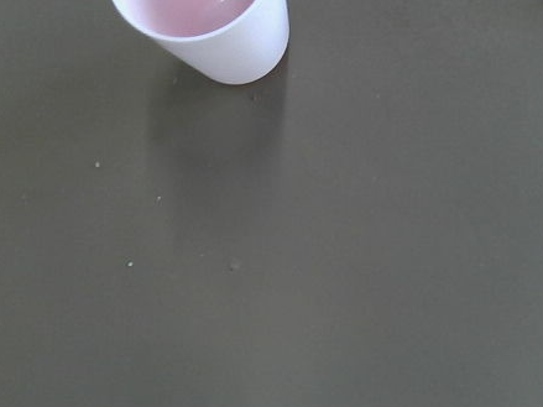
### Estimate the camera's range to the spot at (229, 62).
Approx. 275 millimetres

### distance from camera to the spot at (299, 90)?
Approx. 312 millimetres

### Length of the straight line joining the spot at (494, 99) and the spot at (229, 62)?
Approx. 135 millimetres

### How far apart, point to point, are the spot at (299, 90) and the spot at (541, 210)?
Approx. 139 millimetres

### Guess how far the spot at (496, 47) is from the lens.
Approx. 293 millimetres

